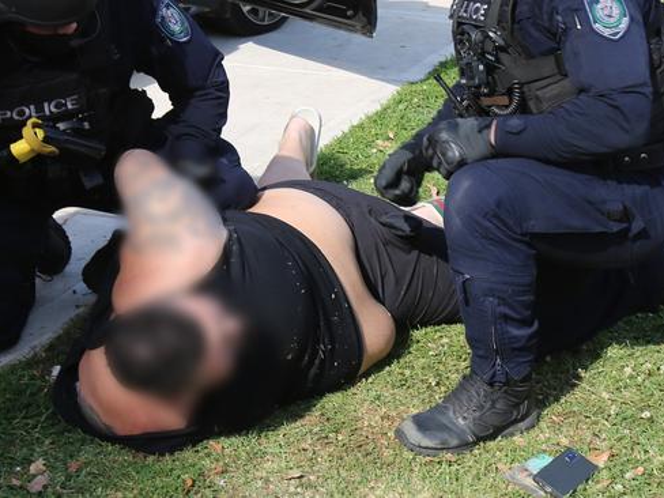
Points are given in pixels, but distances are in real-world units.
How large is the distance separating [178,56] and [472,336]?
1.30 m

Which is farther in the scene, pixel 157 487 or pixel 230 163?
pixel 230 163

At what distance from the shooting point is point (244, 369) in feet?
8.44

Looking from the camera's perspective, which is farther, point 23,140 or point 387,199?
point 387,199

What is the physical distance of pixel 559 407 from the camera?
2.86 m

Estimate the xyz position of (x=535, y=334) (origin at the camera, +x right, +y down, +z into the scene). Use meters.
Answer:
(0.52, 0.22, 2.65)

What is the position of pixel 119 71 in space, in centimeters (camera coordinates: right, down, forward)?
(-63, -52, 308)

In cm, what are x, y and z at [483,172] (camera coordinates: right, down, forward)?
(38, -19, 259)

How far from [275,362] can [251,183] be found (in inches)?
30.4

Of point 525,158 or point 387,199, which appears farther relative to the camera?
point 387,199

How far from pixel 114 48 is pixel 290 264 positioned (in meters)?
0.85

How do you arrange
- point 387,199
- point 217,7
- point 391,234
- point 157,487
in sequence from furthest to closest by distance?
point 217,7, point 387,199, point 391,234, point 157,487

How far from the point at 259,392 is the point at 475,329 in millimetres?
571

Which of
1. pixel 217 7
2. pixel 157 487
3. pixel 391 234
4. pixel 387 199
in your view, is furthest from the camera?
pixel 217 7

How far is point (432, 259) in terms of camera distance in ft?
10.1

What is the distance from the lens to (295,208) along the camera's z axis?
2977 mm

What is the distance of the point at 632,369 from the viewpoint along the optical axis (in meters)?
3.00

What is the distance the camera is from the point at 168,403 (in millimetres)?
2547

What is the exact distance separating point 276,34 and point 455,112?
12.0 feet

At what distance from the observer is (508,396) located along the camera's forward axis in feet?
8.82

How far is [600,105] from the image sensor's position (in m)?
2.43

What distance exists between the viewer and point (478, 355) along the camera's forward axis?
2665mm

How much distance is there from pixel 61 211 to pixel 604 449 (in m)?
2.34
